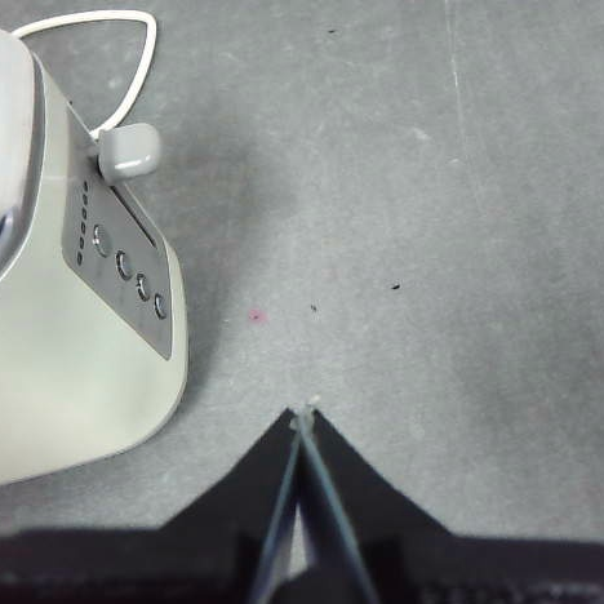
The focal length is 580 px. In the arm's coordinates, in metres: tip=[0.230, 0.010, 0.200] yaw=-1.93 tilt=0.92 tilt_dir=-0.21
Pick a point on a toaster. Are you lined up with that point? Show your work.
Toaster: pixel (38, 354)
Going straight down, the gripper lands at: (378, 549)
Gap right in the image ≈ -0.119 m
Gap up in the image ≈ 0.055 m
Image right, in the arm's axes = (cos(yaw), sin(yaw)) = (cos(-1.93), sin(-1.93)) = (-0.352, -0.936)
Image up, in the arm's axes = (-sin(yaw), cos(yaw)) = (0.936, -0.352)
Move = gap right · image right + gap up · image up = -0.119 · (-0.352, -0.936) + 0.055 · (0.936, -0.352) = (0.093, 0.092) m
New position = tip + move = (0.230, 0.010) + (0.093, 0.092) = (0.323, 0.102) m
Distance to move = √(0.093² + 0.092²) = 0.131 m
Lined up (within 0.02 m)? 0.131 ≥ 0.02, so no
